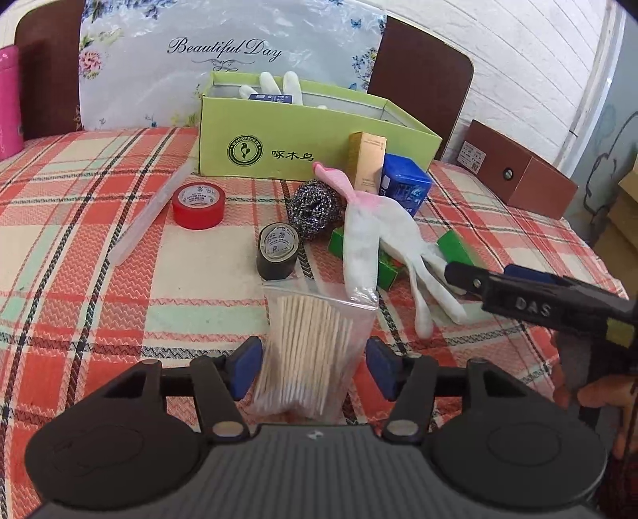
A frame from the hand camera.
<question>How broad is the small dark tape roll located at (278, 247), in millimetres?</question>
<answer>28</answer>
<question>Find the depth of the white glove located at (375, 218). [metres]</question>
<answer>0.225</answer>
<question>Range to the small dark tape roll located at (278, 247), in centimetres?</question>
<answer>20.8</answer>
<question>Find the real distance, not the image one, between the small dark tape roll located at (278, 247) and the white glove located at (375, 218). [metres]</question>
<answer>0.079</answer>
